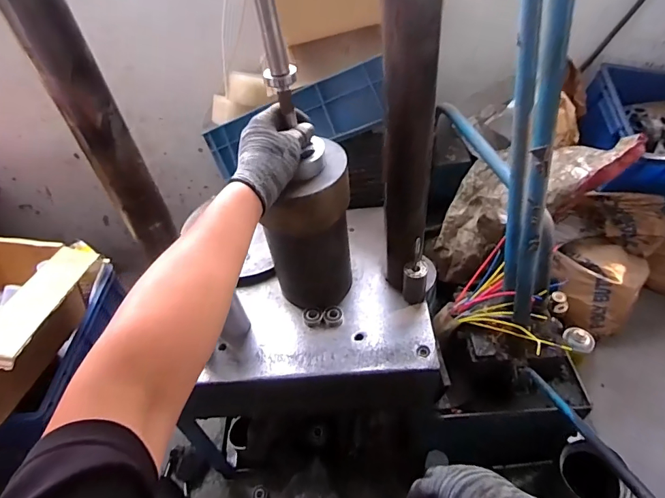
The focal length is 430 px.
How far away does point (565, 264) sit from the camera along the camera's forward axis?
106.1 cm

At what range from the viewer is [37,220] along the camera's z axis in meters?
1.359

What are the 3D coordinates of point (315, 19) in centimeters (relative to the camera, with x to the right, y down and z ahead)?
(-3.3, -45.0, 83.4)

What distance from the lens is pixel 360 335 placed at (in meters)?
0.690

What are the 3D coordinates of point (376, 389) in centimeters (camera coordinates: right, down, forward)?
(9.8, 31.3, 94.6)

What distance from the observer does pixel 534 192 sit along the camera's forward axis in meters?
0.563

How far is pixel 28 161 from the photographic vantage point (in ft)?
4.099

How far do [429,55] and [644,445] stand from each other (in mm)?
1049

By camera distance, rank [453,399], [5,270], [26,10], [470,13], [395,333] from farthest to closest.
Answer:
[470,13]
[5,270]
[453,399]
[395,333]
[26,10]

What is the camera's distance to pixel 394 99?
0.515 meters

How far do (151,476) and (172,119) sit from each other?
3.398 feet

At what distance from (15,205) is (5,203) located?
3.0 cm

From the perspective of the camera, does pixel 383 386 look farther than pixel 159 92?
No

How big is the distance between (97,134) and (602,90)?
109.0cm

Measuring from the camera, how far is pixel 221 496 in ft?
3.109

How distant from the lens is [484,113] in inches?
44.83

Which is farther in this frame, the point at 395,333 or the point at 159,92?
the point at 159,92

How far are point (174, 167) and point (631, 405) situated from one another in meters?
1.353

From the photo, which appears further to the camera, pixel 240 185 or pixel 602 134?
pixel 602 134

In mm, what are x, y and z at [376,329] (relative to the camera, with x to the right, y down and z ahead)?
(72, 133, 700)

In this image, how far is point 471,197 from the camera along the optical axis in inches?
34.62

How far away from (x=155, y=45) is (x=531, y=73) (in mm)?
895

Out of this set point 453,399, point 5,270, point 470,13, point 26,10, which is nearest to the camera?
point 26,10
